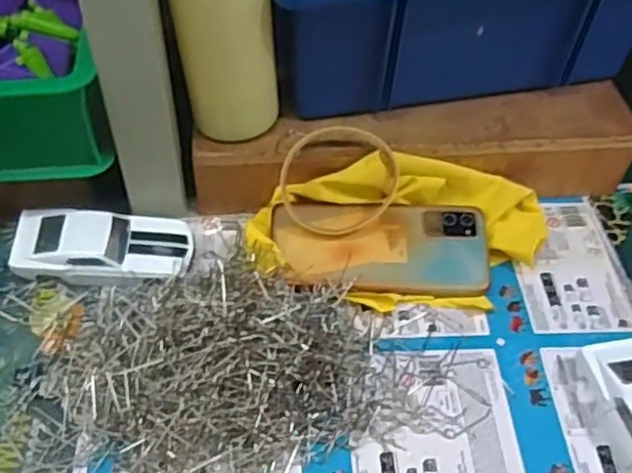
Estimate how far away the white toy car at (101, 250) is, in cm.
49.6
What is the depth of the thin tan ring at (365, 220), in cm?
50.2
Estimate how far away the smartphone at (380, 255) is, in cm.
50.7
